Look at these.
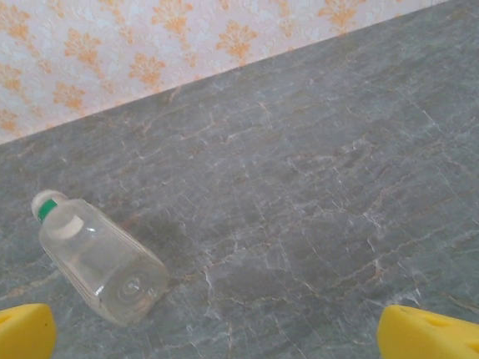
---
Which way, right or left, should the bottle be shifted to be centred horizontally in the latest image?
Right.

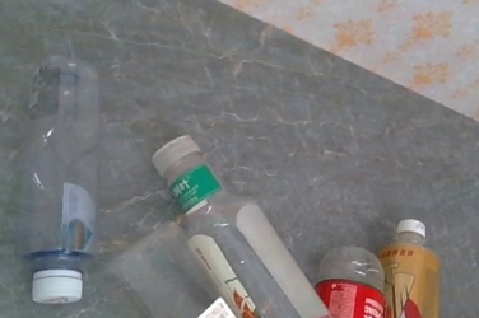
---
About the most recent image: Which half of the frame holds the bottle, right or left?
Left.

